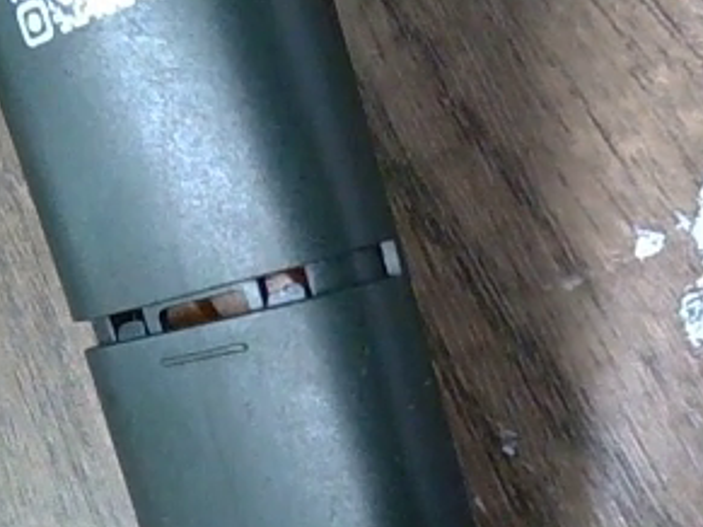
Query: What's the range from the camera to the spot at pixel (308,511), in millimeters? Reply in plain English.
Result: The spot at pixel (308,511) appears at a camera distance of 88 mm.
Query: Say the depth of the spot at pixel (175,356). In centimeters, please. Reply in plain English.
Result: The camera is separated from the spot at pixel (175,356) by 9.3 cm.
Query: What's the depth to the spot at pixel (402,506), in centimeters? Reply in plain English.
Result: The range from the camera to the spot at pixel (402,506) is 8.7 cm.
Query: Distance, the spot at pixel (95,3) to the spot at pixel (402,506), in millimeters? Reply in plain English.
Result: The Euclidean distance from the spot at pixel (95,3) to the spot at pixel (402,506) measures 54 mm.
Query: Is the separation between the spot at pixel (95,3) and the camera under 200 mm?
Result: Yes
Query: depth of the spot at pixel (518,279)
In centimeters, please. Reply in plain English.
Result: Looking through the camera, the spot at pixel (518,279) is about 10.6 cm away.
